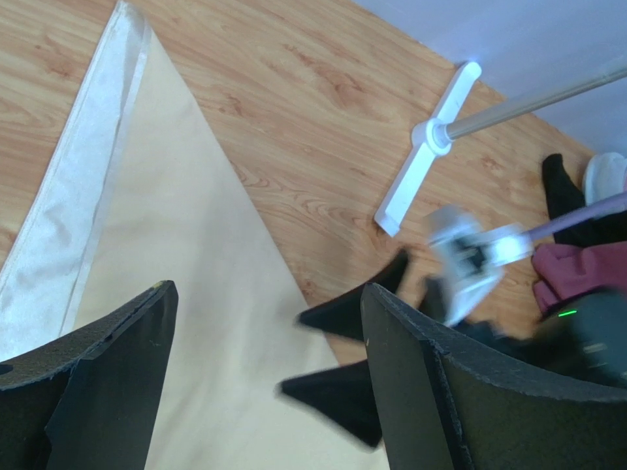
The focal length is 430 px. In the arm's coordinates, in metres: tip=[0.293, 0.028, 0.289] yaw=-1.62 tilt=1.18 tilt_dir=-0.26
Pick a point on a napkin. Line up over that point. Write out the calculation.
Napkin: at (180, 254)
Where the gripper would land: (130, 324)
Offset right in the picture ≈ 0.043 m
Offset up in the picture ≈ 0.070 m
Picture right, in the arm's axes = (cos(yaw), sin(yaw)) = (cos(-1.62), sin(-1.62)) = (-0.049, -0.999)
Picture up, in the arm's axes = (-sin(yaw), cos(yaw)) = (0.999, -0.049)
Move = offset right × picture right + offset up × picture up = 0.043 × (-0.049, -0.999) + 0.070 × (0.999, -0.049) = (0.068, -0.046) m
Target = tip + move = (0.293, 0.028) + (0.068, -0.046) = (0.361, -0.018) m
Distance to move = √(0.068² + (-0.046)²) = 0.082 m
Lined up before the move (within 0.02 m)? 0.082 ≥ 0.02, so no
